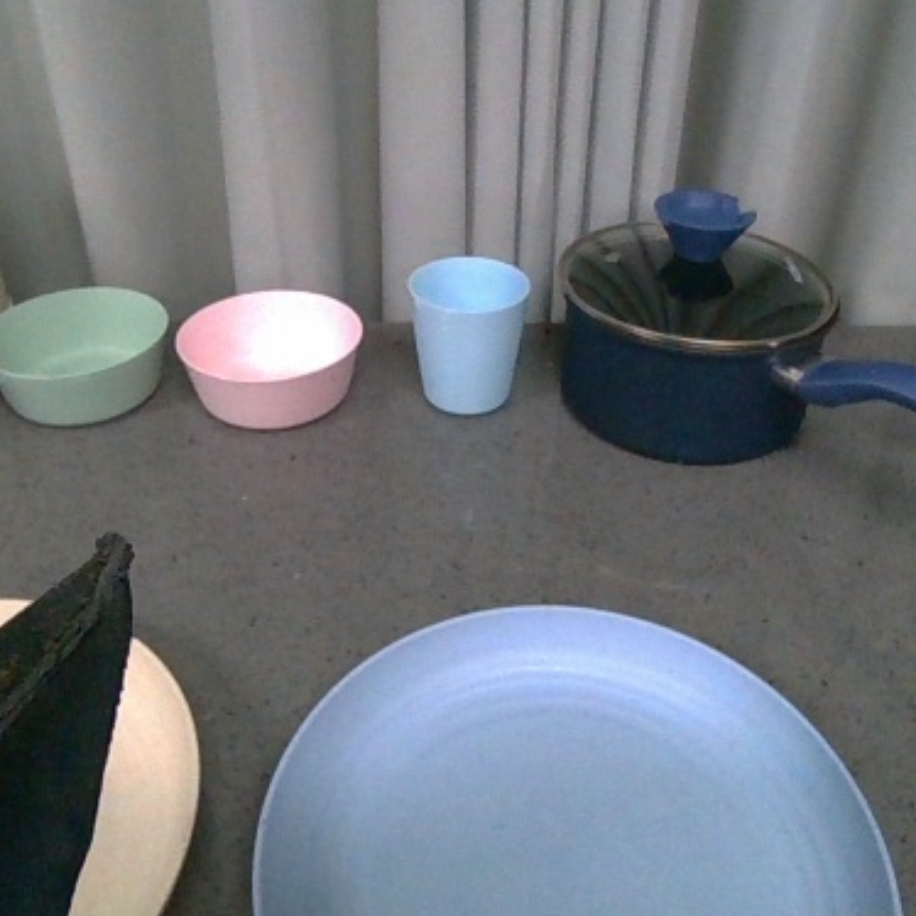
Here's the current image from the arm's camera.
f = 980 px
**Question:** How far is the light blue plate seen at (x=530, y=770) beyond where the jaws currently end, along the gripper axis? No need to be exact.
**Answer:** 18 centimetres

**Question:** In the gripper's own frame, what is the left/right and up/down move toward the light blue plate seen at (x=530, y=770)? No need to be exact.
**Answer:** right: 3 centimetres, down: 27 centimetres

